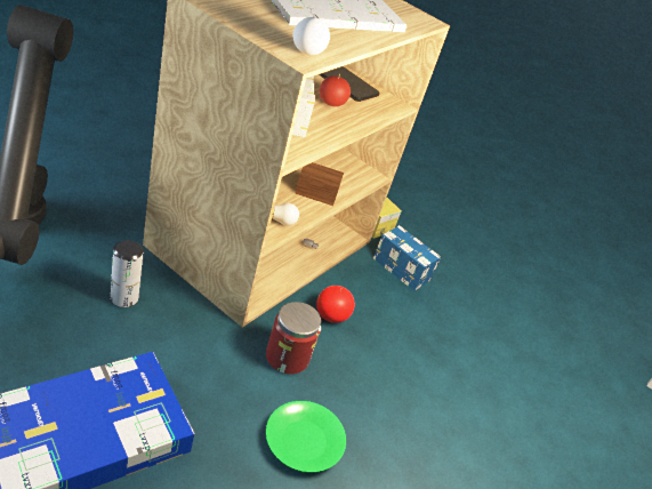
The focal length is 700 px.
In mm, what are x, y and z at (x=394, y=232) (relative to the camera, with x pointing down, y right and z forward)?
(-28, 160, 1629)

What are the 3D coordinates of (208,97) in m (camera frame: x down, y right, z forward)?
(-0.251, -0.201, 1.196)

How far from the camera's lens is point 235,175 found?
48.43 inches

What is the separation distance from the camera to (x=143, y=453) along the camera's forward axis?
109.1 centimetres

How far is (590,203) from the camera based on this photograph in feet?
6.914

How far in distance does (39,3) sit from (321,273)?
136.7 cm

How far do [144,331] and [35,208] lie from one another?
376 mm

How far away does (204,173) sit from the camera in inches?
50.45

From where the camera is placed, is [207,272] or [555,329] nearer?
[207,272]

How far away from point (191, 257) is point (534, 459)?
2.550 ft

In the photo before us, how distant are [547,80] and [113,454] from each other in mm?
2295

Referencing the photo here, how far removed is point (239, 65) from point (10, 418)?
650mm

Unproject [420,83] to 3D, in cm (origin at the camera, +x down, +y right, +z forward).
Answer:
(-33.0, 19.5, 143.1)

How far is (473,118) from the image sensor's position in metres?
2.350

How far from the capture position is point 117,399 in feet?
3.767

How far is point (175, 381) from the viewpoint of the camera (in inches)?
49.83

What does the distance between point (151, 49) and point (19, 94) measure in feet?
3.030

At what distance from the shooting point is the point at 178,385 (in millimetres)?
1260

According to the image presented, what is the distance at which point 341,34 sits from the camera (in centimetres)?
119.0
